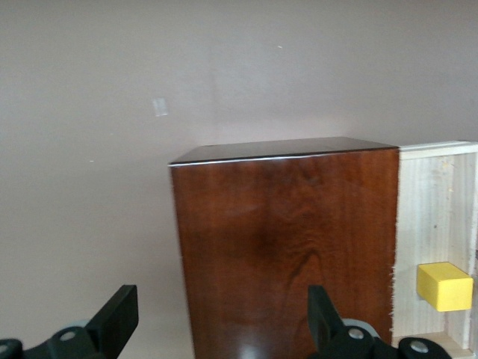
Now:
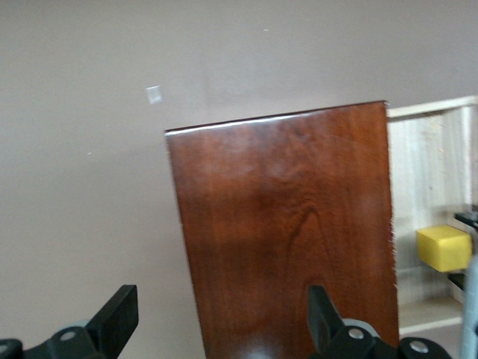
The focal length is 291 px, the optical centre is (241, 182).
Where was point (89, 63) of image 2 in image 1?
[95, 70]
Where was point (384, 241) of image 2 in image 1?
[384, 286]
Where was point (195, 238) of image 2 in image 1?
[194, 271]
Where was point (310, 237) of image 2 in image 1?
[310, 277]
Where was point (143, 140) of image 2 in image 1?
[146, 151]
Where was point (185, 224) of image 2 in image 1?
[185, 257]
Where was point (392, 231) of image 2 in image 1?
[393, 277]
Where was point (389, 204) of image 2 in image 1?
[393, 251]
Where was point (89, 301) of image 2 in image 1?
[86, 305]
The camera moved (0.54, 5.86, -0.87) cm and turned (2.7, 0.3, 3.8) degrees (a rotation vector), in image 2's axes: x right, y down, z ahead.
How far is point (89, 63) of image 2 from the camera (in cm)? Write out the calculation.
Same point in image 1: (95, 70)
Lens distortion: small
With the camera's turn undone = (95, 70) rotated by (-2.7, -0.3, -3.8) degrees = (89, 95)
Disparity in y = 95 − 63 = 32 px
Pixels from centre = 95 − 182 = -87 px
Depth = (focal length × move down − pixels from centre × move ahead) ÷ disparity = (291 × 5.86 − (-87) × (-0.87)) ÷ 32 = (1705.26 − 75.69) ÷ 32 = 1629.57 ÷ 32 = 50.9 cm
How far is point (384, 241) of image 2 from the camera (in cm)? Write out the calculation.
Same point in image 1: (384, 286)
Lens distortion: small
With the camera's turn undone = (384, 286) rotated by (-2.7, -0.3, -3.8) degrees = (392, 292)
Disparity in y = 292 − 241 = 51 px
Pixels from centre = 292 − 182 = 110 px
Depth = (focal length × move down − pixels from centre × move ahead) ÷ disparity = (291 × 5.86 − 110 × (-0.87)) ÷ 51 = (1705.26 − (-95.7)) ÷ 51 = 1800.96 ÷ 51 = 35.3 cm
